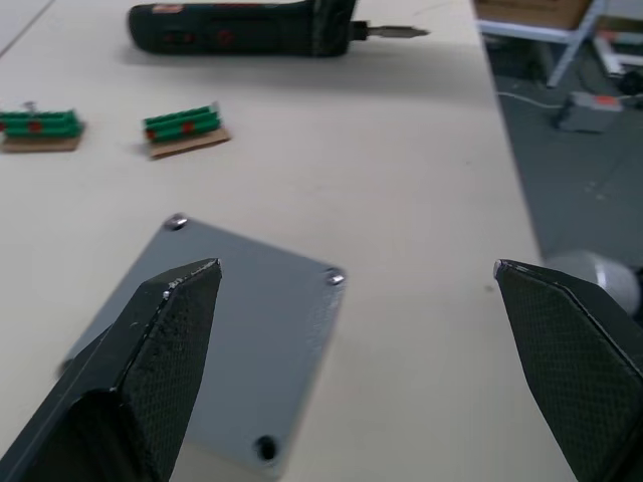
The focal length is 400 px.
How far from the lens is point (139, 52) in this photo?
327 millimetres

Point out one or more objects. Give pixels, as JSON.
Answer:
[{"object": "lid", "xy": [222, 342]}]

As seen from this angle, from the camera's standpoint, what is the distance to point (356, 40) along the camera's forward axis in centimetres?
33.4

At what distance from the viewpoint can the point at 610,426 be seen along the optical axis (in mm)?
60

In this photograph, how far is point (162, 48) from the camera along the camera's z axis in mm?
303

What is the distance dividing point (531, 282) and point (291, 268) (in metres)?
0.084

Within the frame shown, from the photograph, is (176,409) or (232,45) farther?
(232,45)

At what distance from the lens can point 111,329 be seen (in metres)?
0.063

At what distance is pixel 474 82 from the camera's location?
0.306 metres

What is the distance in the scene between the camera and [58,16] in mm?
353

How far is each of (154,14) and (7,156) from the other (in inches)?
5.54

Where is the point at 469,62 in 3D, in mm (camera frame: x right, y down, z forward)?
(119, -143, 319)

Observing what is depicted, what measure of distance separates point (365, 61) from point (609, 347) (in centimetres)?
30.4

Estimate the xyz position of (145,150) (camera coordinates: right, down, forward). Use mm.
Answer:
(-117, -58, 258)

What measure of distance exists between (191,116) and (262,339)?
0.170 m

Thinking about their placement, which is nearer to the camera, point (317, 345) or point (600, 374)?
point (600, 374)

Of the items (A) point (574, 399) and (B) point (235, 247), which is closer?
(A) point (574, 399)

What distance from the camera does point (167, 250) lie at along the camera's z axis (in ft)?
0.483
